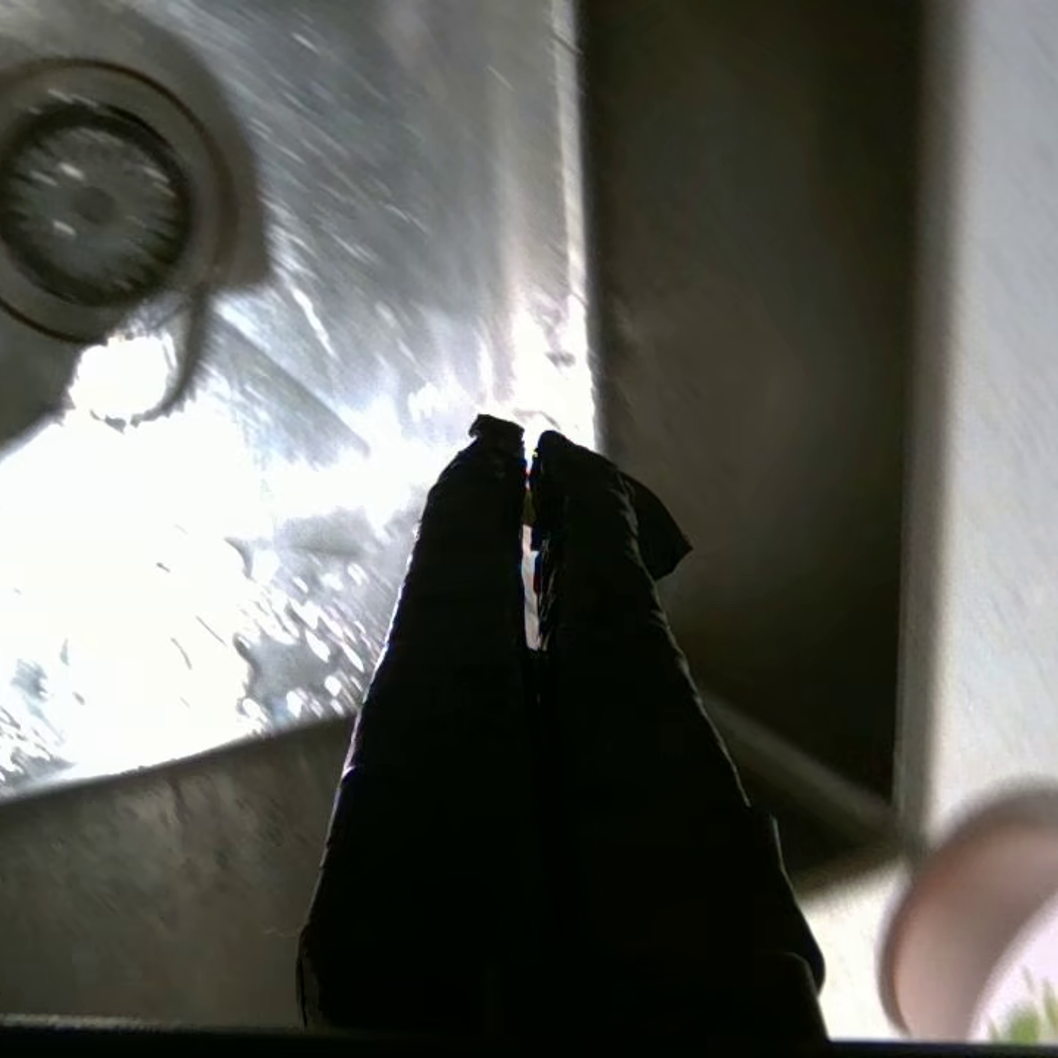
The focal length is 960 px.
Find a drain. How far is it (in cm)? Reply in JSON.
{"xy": [88, 174], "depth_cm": 40.5}
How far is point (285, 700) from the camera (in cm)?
48.8
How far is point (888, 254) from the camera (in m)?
0.330
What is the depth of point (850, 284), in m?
0.346
